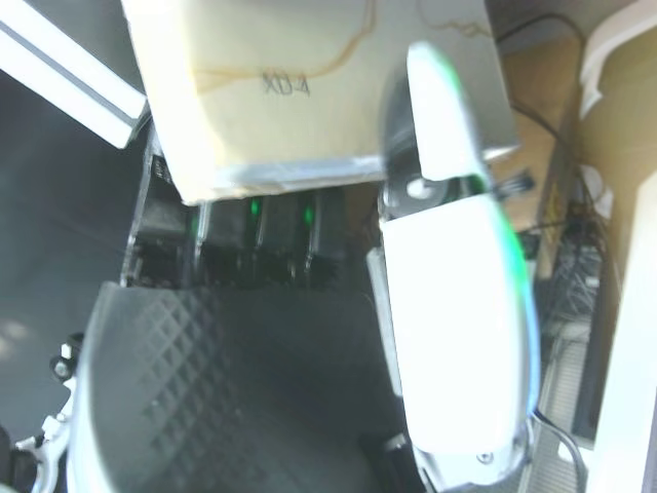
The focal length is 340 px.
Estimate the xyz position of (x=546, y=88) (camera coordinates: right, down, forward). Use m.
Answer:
(0.391, -0.344, 0.630)

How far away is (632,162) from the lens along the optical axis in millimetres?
652

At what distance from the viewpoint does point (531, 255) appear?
22.40 inches

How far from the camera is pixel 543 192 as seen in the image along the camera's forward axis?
0.57 meters

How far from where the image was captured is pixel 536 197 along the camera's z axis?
1.866 ft

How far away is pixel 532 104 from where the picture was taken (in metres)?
0.64

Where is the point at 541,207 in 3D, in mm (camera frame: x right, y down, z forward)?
(339, -106, 568)

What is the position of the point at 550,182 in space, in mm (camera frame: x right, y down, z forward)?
(366, -154, 584)

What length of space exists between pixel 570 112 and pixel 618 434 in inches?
21.91

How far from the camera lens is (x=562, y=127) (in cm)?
60.0

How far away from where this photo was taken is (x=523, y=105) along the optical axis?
65.0 centimetres

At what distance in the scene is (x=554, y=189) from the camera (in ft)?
1.96

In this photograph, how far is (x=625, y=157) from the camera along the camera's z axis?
2.135 ft
